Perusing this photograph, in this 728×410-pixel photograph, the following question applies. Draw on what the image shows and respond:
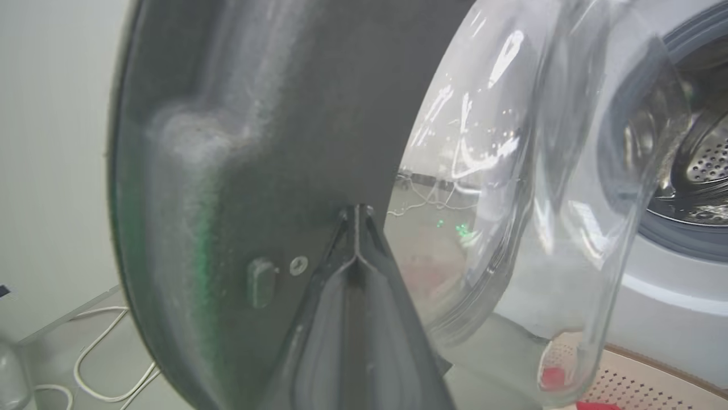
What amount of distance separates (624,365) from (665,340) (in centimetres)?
8.2

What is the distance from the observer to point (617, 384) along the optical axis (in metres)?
0.445

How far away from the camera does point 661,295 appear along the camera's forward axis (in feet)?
1.346

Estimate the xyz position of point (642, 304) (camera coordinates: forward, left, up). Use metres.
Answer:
(0.424, -0.455, -0.171)

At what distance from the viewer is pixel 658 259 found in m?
0.401

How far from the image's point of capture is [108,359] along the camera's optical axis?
0.659 m

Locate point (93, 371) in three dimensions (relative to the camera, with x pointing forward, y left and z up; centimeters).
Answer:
(63.3, 64.9, -41.9)

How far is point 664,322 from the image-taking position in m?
0.415

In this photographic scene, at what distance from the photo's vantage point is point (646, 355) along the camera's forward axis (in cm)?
45.4

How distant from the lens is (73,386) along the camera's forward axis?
0.601 metres

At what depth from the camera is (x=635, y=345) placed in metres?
0.457

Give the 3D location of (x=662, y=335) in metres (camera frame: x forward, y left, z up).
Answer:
(0.425, -0.497, -0.226)

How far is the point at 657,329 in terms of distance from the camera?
0.426 metres
